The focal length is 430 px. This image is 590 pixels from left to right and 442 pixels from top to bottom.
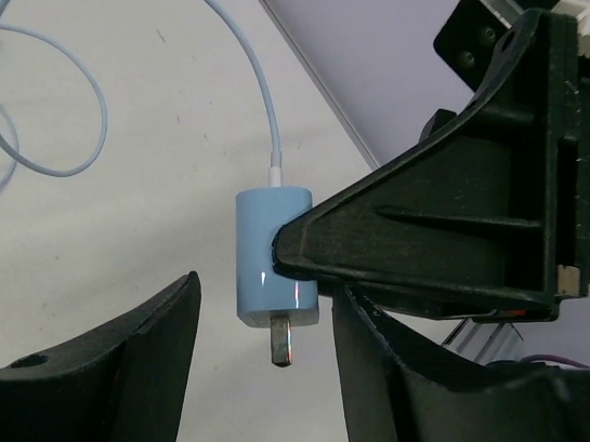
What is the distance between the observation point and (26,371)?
63 millimetres

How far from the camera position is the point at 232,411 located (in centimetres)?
36.2

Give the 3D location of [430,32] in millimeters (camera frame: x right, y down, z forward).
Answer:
(200, -279, 640)

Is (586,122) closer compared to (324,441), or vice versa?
(586,122)

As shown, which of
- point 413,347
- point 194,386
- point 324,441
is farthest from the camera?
point 324,441

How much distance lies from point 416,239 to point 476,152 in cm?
3.7

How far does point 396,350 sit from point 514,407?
0.148 ft

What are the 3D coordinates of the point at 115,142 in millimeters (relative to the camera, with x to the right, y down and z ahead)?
(-183, -80, 426)

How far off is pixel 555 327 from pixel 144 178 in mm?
631

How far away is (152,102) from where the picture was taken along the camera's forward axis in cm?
48.1

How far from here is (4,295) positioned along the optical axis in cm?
30.5

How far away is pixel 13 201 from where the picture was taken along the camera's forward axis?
0.341 m

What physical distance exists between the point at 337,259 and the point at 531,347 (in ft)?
2.271

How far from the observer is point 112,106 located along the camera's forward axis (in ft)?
1.461

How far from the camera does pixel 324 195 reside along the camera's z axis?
1.900 feet

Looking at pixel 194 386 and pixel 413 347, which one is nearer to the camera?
pixel 413 347

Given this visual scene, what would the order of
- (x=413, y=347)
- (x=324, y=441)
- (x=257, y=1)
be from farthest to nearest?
(x=257, y=1) → (x=324, y=441) → (x=413, y=347)

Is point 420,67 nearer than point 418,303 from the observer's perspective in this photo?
No

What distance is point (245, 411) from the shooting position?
36.9 cm

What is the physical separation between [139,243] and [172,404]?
299 millimetres

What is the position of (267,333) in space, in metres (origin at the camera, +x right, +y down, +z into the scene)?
(-0.027, 0.113, 0.421)

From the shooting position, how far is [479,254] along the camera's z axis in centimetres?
13.5

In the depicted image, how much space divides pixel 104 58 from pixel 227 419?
0.402 m
